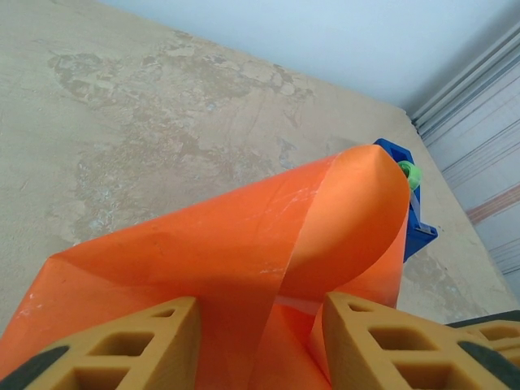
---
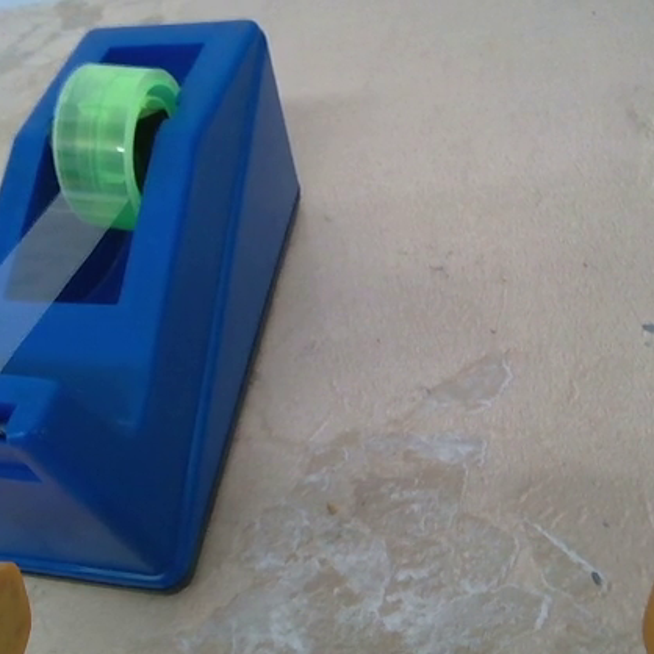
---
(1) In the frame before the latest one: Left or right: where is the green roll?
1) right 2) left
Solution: 1)
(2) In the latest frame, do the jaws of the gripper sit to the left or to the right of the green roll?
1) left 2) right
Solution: 2)
